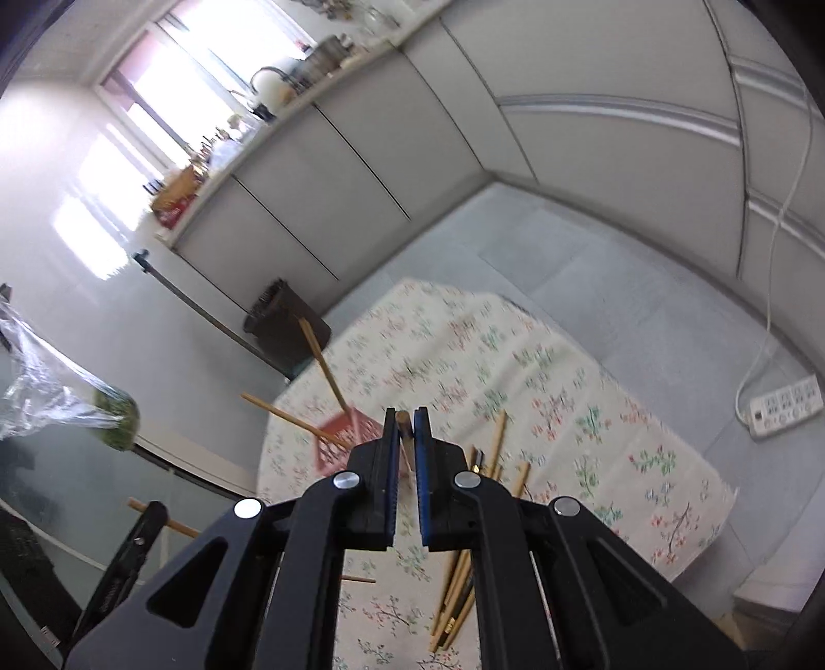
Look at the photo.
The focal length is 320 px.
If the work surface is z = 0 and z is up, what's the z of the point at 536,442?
0.0 centimeters
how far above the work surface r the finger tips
24.0 centimeters
